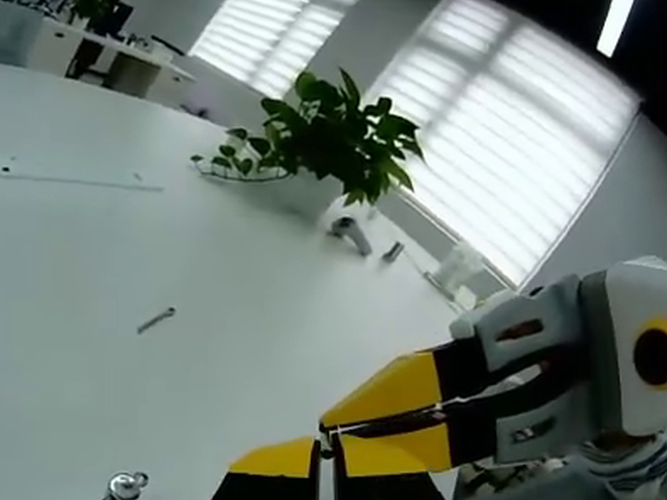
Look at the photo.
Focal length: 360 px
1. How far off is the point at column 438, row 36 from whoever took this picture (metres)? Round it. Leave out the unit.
2.3
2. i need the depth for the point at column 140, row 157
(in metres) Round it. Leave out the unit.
0.5
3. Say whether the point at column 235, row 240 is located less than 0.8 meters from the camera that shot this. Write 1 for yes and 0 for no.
1
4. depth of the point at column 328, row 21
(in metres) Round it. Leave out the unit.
2.8
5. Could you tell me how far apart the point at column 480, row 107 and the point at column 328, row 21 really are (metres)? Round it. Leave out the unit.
1.6
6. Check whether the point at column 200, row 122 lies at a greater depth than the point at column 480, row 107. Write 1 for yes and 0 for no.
0
